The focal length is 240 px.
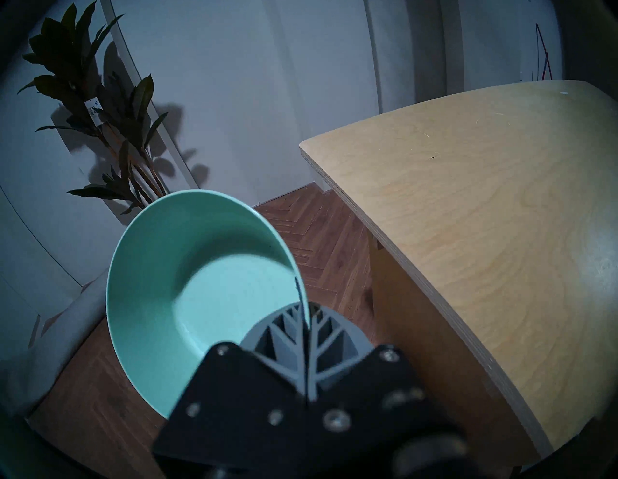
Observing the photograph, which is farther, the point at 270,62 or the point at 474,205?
the point at 270,62

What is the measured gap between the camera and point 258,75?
4.235 ft

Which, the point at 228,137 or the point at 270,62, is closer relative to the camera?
the point at 270,62

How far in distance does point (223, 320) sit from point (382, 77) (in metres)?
1.910

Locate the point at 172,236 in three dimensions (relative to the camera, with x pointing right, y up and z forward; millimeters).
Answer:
(-95, 2, 163)

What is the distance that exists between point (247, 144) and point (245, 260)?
60.03 inches

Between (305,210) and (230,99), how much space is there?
0.822m

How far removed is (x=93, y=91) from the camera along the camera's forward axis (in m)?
0.847

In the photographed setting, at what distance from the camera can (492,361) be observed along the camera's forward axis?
11.0cm

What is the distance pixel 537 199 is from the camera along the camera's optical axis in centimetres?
17.6

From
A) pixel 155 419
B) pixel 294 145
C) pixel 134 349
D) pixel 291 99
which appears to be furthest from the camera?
pixel 294 145

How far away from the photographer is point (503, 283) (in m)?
0.135

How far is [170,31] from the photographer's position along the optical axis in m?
1.002

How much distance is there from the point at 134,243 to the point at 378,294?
20.61 inches

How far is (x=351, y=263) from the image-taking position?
1.134m

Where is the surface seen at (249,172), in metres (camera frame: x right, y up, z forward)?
(-0.393, 0.469, 1.621)

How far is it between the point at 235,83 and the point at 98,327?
1709 mm

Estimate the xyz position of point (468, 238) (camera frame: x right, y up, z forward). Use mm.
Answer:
(124, 1, 168)

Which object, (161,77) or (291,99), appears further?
(291,99)

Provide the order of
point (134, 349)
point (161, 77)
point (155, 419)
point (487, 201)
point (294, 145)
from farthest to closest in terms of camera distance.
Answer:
point (294, 145) → point (161, 77) → point (155, 419) → point (487, 201) → point (134, 349)

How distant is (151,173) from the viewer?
47.54 inches

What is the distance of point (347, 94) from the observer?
4.417 ft

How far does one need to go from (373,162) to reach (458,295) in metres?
0.196
